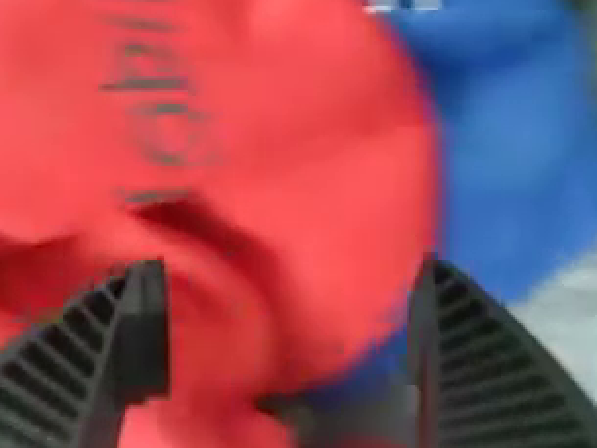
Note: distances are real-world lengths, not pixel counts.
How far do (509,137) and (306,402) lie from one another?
0.084 meters

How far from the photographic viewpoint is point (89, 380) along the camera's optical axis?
0.104 m

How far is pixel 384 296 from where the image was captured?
0.202m

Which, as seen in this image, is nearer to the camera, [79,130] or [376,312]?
[79,130]

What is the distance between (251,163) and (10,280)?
0.049m

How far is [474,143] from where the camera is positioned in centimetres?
20.0

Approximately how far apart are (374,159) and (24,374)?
0.329 ft

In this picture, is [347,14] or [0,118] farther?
[347,14]

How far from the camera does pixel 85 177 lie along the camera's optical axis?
0.148m

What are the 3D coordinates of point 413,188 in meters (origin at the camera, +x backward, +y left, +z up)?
(-0.191, -0.024, 0.008)

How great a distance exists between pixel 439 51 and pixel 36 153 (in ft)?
0.314

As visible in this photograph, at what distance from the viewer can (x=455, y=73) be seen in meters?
0.200

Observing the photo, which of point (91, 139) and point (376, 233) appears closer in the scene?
point (91, 139)

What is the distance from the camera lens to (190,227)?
18.2 centimetres

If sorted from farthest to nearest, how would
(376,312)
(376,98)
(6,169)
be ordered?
1. (376,312)
2. (376,98)
3. (6,169)

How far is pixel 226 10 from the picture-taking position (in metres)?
0.177

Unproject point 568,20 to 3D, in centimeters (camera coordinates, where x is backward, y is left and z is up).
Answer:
(-20.5, -6.1, 4.7)

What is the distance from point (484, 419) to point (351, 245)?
3.78 inches

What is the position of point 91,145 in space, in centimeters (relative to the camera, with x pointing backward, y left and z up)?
(-14.9, 3.6, 1.3)

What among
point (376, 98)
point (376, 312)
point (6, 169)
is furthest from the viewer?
point (376, 312)

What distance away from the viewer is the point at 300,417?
22.2cm

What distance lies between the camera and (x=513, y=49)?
20.3cm

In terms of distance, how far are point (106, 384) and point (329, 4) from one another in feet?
0.345
